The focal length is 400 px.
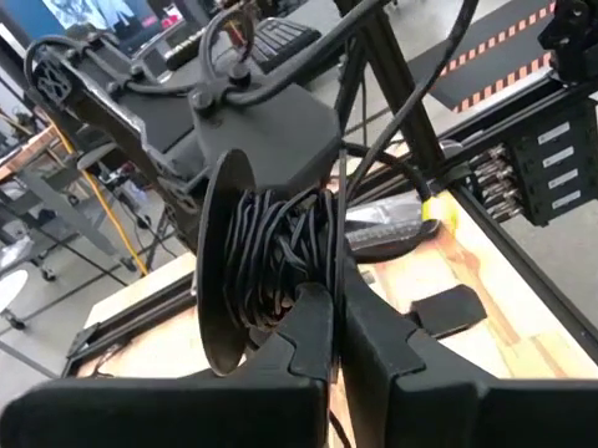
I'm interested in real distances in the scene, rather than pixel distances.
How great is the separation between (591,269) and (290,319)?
4.426 feet

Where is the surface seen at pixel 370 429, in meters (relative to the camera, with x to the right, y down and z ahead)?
(0.014, 0.039, 0.076)

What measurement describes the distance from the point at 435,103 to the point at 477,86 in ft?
0.691

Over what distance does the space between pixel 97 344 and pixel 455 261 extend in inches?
25.48

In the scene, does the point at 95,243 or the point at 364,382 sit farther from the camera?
the point at 95,243

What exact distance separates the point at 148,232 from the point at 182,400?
3.271m

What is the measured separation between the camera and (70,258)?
12.059 ft

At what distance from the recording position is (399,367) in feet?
0.204

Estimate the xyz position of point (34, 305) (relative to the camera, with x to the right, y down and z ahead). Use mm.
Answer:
(-2160, 667, 3264)

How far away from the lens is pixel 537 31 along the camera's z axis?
2076mm

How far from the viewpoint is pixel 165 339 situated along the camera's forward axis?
67.5 cm

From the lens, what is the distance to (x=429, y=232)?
0.521 metres

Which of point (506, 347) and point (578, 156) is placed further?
point (578, 156)

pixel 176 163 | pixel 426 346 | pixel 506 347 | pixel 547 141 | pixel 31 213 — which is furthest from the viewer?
pixel 31 213

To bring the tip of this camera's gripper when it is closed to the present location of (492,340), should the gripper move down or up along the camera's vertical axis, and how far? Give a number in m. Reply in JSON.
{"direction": "down", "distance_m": 0.093}

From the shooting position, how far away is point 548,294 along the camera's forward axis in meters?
0.394

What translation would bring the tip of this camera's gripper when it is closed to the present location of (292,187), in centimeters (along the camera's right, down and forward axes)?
(-1.3, -3.7, 7.7)

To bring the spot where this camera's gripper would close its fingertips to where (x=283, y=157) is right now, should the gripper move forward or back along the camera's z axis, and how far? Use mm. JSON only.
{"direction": "forward", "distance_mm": 78}

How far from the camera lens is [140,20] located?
3.854 feet

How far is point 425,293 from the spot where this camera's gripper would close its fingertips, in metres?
0.391

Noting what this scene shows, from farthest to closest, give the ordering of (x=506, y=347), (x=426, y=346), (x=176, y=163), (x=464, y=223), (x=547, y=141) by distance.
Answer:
(x=547, y=141)
(x=464, y=223)
(x=506, y=347)
(x=176, y=163)
(x=426, y=346)

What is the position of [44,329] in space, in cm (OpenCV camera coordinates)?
(-184.9, 76.5, 290.1)

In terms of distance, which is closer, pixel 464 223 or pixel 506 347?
pixel 506 347

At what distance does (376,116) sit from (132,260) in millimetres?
1937

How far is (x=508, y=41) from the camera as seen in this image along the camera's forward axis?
215.8cm

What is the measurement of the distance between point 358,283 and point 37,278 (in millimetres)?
4383

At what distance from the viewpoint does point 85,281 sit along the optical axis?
309.4cm
